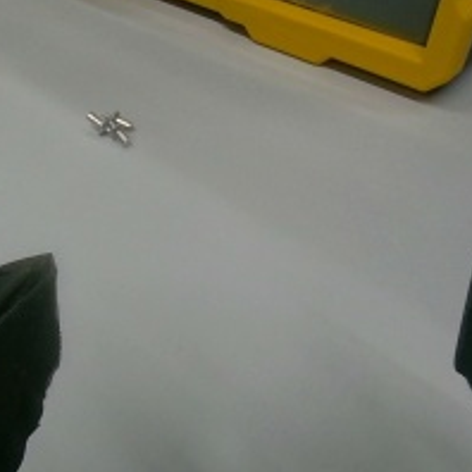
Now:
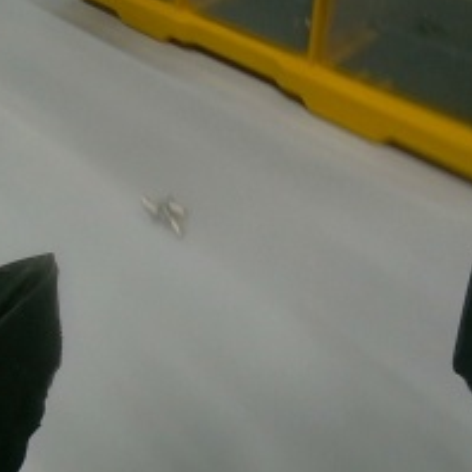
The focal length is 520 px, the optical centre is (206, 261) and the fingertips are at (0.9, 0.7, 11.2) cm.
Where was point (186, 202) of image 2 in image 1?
[133, 117]
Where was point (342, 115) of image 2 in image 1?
[283, 40]
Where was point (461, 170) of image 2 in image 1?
[395, 79]
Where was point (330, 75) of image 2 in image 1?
[270, 0]
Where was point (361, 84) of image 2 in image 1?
[300, 8]
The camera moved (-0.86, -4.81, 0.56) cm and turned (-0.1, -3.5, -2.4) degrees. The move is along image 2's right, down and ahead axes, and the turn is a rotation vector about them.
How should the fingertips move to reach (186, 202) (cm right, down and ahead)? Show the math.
Same point in image 1: (133, 117)
Lens distortion: small
Corrected for the turn = (133, 117) rotated by (0.1, 3.5, 2.4) degrees = (171, 115)
Parallax in y = 115 - 202 = -87 px
Pixels from centre = 115 - 261 = -146 px
Depth = (focal length * move down - pixels from centre * move ahead) / parallax = (520 * (-4.81) - (-146) * 0.56) / (-87) = (-2501.2 - (-81.76)) / (-87) = -2419.44 / (-87) = 27.8 cm
Right of the camera = (x - centre x) * depth / focal length = (186 - 206) * 27.8 / 520 = -1.1 cm
Down from the camera = (y - centre y) * depth / focal length = (202 - 261) * 27.8 / 520 = -3.2 cm
From the fingertips = (right, down, depth) - fingertips = (-1.1, -3.2, 27.8) - (0.9, 0.7, 11.2) = (-2.0, -3.9, 16.6) cm
Would the fingertips close on that exact spot? no
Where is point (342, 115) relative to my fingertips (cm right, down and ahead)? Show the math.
Same point in image 1: (283, 40)
Lens distortion: small
Corrected for the turn = (283, 40) rotated by (0.1, 3.5, 2.4) degrees = (325, 40)
Parallax in y = 40 - 115 = -75 px
Pixels from centre = 40 - 261 = -221 px
Depth = (focal length * move down - pixels from centre * move ahead) / parallax = (520 * (-4.81) - (-221) * 0.56) / (-75) = (-2501.2 - (-123.76)) / (-75) = -2377.44 / (-75) = 31.7 cm
Right of the camera = (x - centre x) * depth / focal length = (342 - 206) * 31.7 / 520 = 8.3 cm
Down from the camera = (y - centre y) * depth / focal length = (115 - 261) * 31.7 / 520 = -8.9 cm
From the fingertips = (right, down, depth) - fingertips = (8.3, -8.9, 31.7) - (0.9, 0.7, 11.2) = (7.4, -9.6, 20.5) cm
Would the fingertips close on that exact spot? no
